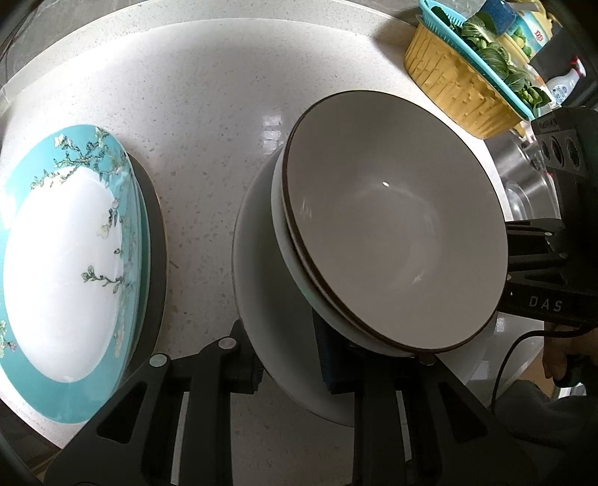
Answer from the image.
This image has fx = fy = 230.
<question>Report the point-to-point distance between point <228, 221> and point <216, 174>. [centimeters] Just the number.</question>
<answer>4.0</answer>
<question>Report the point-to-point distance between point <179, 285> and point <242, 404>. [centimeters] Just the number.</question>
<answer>8.9</answer>
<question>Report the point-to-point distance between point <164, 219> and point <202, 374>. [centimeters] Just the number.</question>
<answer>11.9</answer>
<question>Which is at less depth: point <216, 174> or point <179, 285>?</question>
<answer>point <179, 285></answer>
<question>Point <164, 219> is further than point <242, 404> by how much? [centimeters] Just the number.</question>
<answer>2.4</answer>
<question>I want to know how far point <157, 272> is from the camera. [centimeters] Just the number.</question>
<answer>12.6</answer>
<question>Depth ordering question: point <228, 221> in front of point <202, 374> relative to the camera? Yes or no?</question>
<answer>no</answer>
